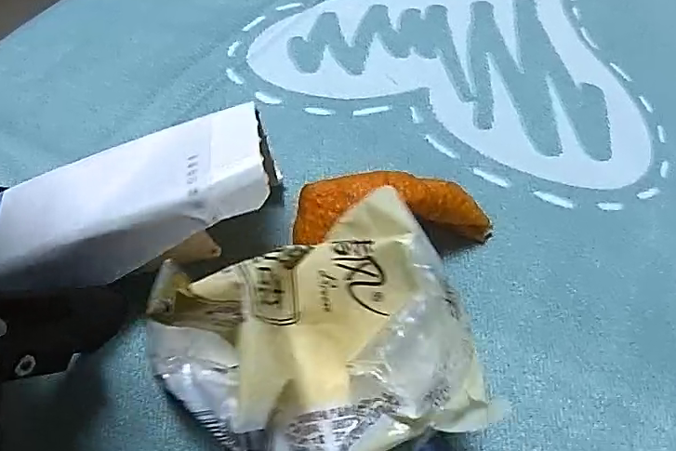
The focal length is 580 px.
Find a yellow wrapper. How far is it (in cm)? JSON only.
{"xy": [321, 357], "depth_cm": 10.6}
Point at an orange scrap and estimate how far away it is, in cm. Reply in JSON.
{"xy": [440, 202], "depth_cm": 14.1}
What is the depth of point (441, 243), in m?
0.157
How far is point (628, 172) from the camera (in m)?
0.172
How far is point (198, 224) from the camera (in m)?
0.125
